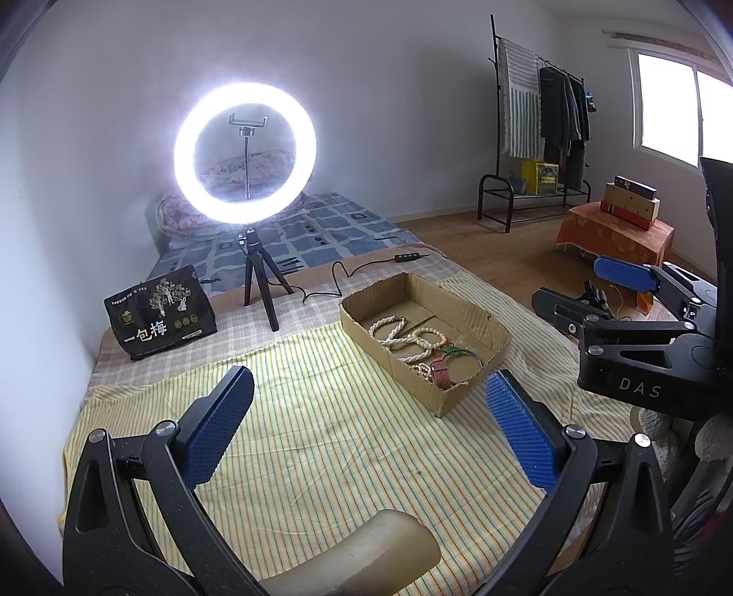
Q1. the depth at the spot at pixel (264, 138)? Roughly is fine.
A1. 138 cm

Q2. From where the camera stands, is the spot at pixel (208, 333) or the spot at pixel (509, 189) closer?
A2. the spot at pixel (208, 333)

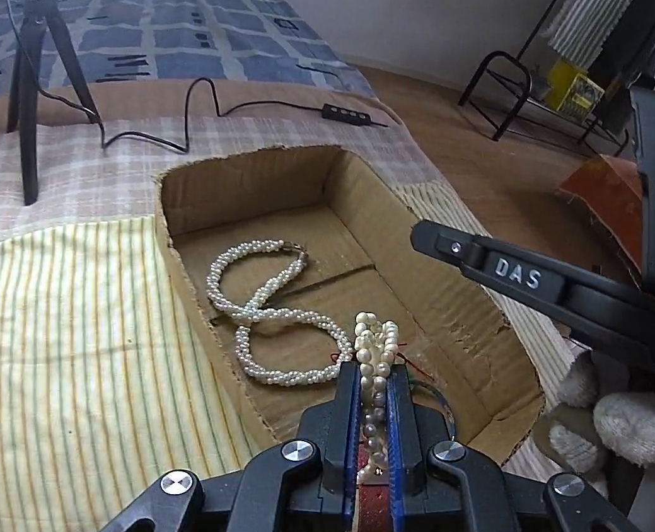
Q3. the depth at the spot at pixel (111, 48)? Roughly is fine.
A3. 50 cm

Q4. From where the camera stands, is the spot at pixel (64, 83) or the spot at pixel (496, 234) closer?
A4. the spot at pixel (64, 83)

